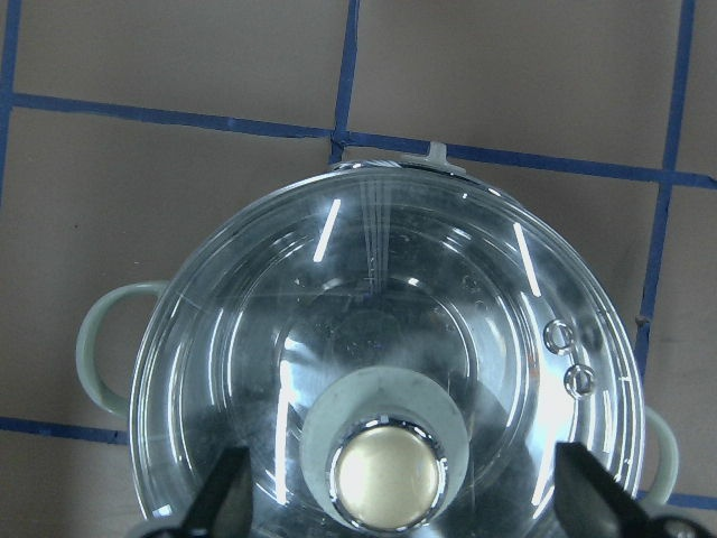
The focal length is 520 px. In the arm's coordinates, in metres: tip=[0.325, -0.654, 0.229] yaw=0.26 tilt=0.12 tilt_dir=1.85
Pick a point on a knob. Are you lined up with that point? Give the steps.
Knob: pixel (387, 476)
Going straight down, the gripper lands at: (395, 433)
Gap right in the image ~ -0.003 m
Gap up in the image ~ -0.015 m
Image right, in the arm's axes = (cos(yaw), sin(yaw)) = (cos(0.26), sin(0.26)) = (0.966, 0.257)
Image up, in the arm's axes = (-sin(yaw), cos(yaw)) = (-0.257, 0.966)
Move = gap right * image right + gap up * image up = -0.003 * (0.966, 0.257) + (-0.015) * (-0.257, 0.966) = (0.001, -0.015) m
Target = tip + move = (0.325, -0.654) + (0.001, -0.015) = (0.326, -0.669) m
Length of the move = sqrt(0.001**2 + (-0.015)**2) = 0.015 m
Lined up (within 0.02 m)? 0.015 < 0.02, so yes
